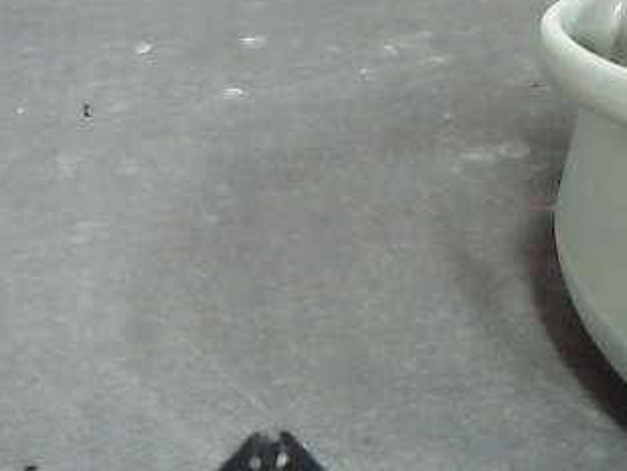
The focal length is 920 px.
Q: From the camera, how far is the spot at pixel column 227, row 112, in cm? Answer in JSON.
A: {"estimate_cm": 47.1}
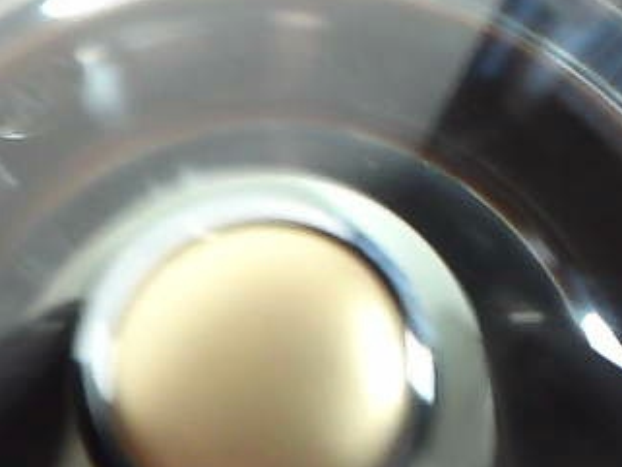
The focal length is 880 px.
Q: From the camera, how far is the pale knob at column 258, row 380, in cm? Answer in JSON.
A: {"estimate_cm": 11.5}
